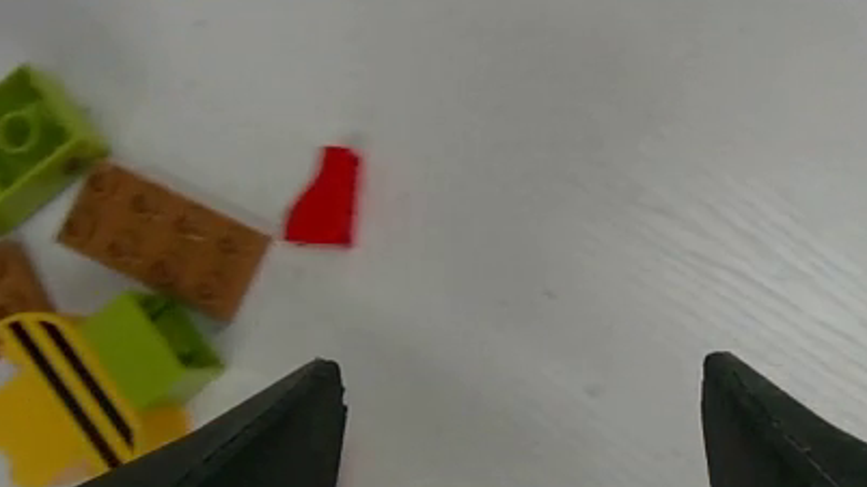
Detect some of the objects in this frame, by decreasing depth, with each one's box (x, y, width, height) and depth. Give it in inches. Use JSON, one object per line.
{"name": "brown toy brick", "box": [58, 162, 212, 159], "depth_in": 10.8}
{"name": "red plastic piece", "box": [283, 147, 77, 101], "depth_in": 10.7}
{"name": "green toy block", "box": [80, 291, 144, 118], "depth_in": 9.8}

